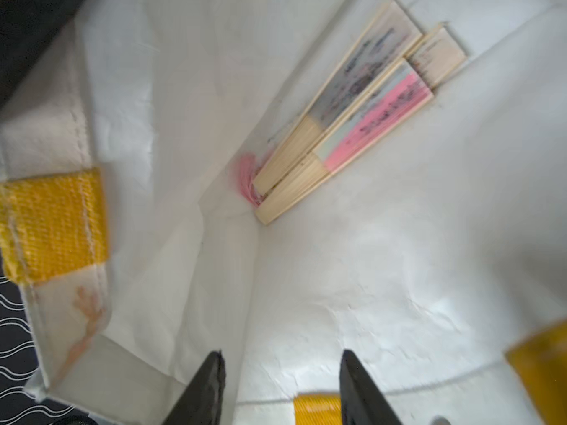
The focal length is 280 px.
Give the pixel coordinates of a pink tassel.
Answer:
[248, 176]

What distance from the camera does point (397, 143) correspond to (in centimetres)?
21.5

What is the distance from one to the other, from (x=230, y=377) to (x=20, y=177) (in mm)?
200

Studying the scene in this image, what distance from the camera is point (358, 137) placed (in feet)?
0.775

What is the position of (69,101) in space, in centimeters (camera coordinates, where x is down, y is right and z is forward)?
(-3.7, -7.6, 10.0)

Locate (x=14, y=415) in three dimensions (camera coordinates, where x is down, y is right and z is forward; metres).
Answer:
(0.338, -0.479, 0.505)

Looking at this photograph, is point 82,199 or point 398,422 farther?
point 82,199

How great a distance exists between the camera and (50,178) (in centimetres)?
10.6

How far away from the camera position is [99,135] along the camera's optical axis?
0.365 feet

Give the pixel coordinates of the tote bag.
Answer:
(436, 231)

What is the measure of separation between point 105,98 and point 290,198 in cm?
20.7

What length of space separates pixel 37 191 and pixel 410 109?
0.218 meters

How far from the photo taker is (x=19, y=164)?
3.91 inches

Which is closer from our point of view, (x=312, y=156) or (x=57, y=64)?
(x=57, y=64)

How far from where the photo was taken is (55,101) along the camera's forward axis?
97 mm

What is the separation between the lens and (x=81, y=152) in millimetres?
109

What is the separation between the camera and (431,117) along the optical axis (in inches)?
7.73

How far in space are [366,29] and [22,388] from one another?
732 mm
